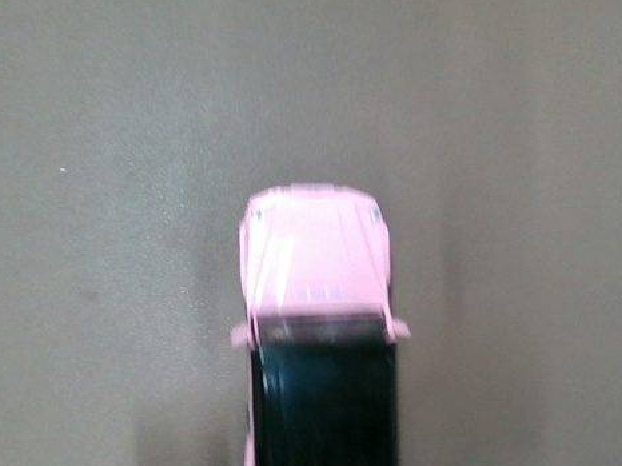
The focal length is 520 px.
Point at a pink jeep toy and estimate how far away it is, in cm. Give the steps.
Location: (319, 333)
Opposite edges: (252, 386), (396, 392)
Span in the image = sqrt((396 - 252)^2 + (392 - 386)^2) = 144 px
True span: about 3.9 cm
Depth = focal length * true span / span in the image = 520 * 3.9 / 144 = 14.1 cm
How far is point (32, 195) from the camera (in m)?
0.182
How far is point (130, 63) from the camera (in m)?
0.184
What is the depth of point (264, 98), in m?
0.190
